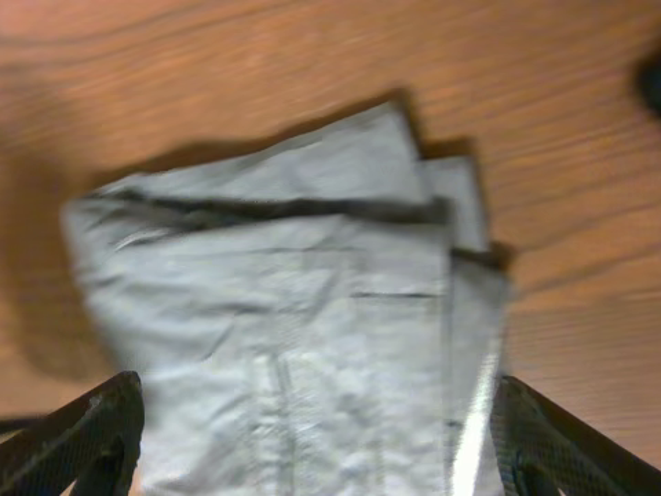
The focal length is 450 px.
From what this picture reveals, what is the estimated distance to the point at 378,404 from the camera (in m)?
0.277

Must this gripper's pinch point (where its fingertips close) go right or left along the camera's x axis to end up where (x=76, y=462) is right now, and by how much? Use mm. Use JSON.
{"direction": "left", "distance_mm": 32}

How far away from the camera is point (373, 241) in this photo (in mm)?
248

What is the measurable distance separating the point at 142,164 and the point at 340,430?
216 mm

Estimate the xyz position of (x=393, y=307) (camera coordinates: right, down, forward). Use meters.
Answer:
(0.035, 0.034, 0.254)

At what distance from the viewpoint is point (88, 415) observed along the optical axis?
68 millimetres

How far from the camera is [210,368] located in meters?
0.293

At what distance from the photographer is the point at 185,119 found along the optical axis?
27.5cm

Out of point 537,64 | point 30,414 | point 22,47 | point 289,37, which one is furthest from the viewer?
point 30,414

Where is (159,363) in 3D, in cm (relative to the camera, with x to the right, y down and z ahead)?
(-11.6, 7.8, 29.8)

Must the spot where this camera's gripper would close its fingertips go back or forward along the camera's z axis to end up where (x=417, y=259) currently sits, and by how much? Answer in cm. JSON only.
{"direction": "forward", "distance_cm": 14.9}

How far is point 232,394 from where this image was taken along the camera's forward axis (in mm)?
299

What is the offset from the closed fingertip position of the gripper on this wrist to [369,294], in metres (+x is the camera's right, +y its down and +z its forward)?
(0.025, -0.008, 0.159)

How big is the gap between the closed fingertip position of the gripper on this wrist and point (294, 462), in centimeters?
23.7

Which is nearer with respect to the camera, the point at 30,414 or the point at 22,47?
the point at 22,47

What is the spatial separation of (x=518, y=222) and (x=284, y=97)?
0.489 ft

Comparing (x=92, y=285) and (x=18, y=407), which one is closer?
(x=92, y=285)

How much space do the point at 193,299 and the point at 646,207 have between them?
26.1cm

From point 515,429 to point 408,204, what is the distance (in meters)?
0.182

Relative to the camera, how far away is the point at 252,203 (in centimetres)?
26.8

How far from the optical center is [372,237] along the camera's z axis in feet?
0.812

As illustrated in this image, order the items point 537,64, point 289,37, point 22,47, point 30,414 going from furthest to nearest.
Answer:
point 30,414, point 22,47, point 289,37, point 537,64

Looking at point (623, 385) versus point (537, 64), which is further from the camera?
point (623, 385)

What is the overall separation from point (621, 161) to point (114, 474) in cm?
25.3

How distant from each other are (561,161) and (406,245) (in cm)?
9.0

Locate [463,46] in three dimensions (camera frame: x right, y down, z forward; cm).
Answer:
(6.9, -10.4, 23.1)

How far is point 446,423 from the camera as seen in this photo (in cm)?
27.1
